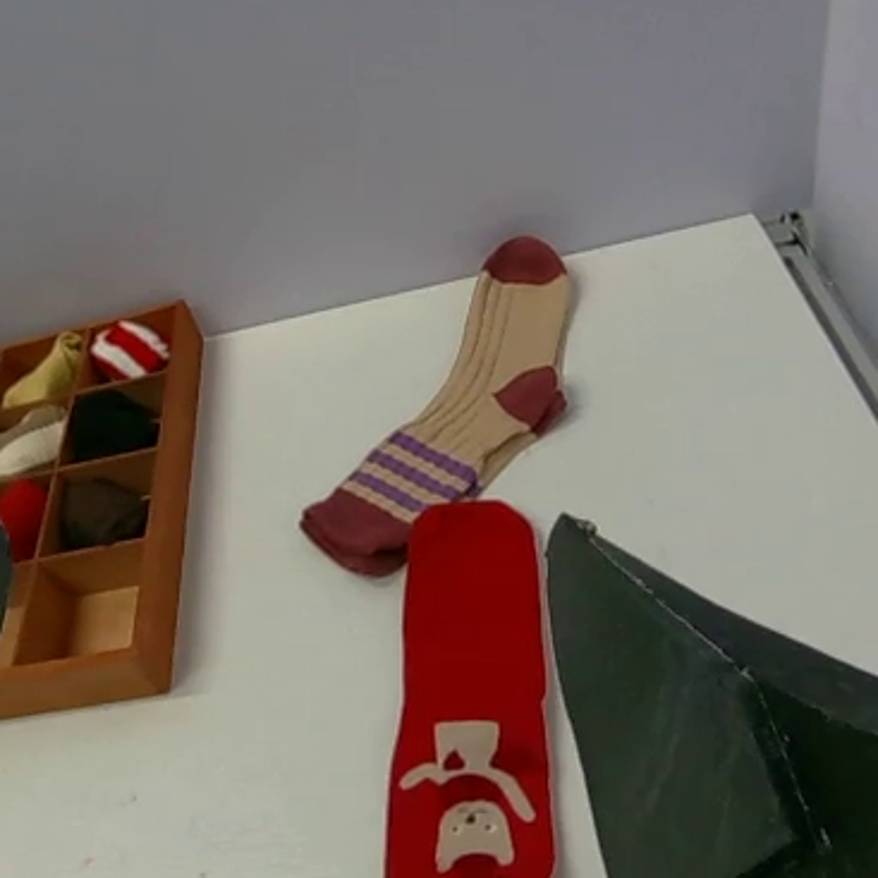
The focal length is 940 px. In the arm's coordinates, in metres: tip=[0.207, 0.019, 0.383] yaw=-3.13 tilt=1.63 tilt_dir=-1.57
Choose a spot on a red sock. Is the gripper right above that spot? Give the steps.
Red sock: pixel (470, 805)
Spot straight below the gripper: below the image
Gap right in the image ≈ -0.027 m
Gap up in the image ≈ 0.106 m
Image right, in the arm's axes = (cos(yaw), sin(yaw)) = (cos(-3.13), sin(-3.13)) = (-1.000, -0.012)
Image up, in the arm's axes = (-sin(yaw), cos(yaw)) = (0.012, -1.000)
Move = gap right · image right + gap up · image up = -0.027 · (-1.000, -0.012) + 0.106 · (0.012, -1.000) = (0.028, -0.106) m
Target = tip + move = (0.207, 0.019) + (0.028, -0.106) = (0.235, -0.087) m
Length of the move = √(0.028² + (-0.106)²) = 0.110 m
Lined up (within 0.02 m)? 0.110 ≥ 0.02, so no
